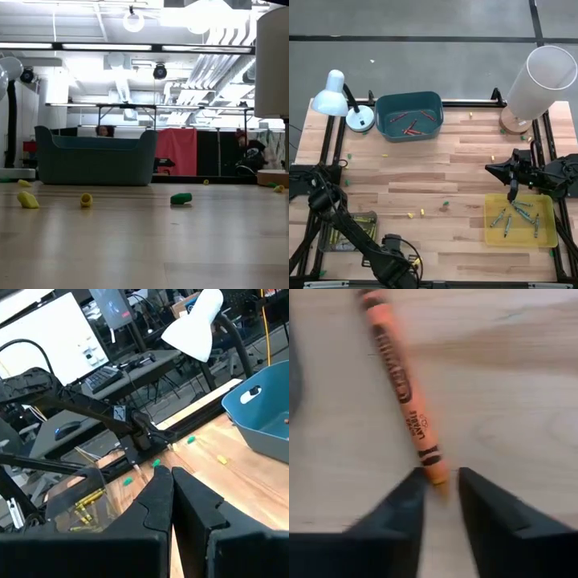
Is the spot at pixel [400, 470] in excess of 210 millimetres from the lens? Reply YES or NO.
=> NO
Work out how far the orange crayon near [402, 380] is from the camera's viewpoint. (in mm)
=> 95 millimetres
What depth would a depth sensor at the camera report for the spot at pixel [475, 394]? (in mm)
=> 99 millimetres
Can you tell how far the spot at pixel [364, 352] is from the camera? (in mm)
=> 100 millimetres
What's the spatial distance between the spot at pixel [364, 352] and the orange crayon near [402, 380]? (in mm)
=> 20 millimetres
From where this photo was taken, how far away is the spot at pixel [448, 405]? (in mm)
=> 101 millimetres
